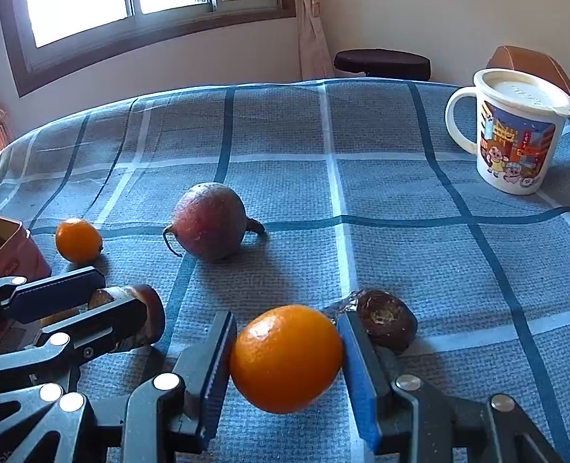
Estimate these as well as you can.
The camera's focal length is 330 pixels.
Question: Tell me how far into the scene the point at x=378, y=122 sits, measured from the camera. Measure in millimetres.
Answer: In this image, the depth of the point at x=378, y=122 is roughly 320 mm.

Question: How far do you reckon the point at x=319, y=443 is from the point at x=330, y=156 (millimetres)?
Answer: Straight-line distance, the point at x=319, y=443 to the point at x=330, y=156: 259 mm.

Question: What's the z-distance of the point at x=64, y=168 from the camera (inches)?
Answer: Relative to the camera, the point at x=64, y=168 sits at a depth of 13.6 in.

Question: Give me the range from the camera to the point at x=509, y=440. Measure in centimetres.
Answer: Looking through the camera, the point at x=509, y=440 is about 4.9 cm away.

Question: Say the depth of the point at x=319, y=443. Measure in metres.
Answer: From the lens, the point at x=319, y=443 is about 0.121 m away.

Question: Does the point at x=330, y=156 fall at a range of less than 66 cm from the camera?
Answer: Yes.

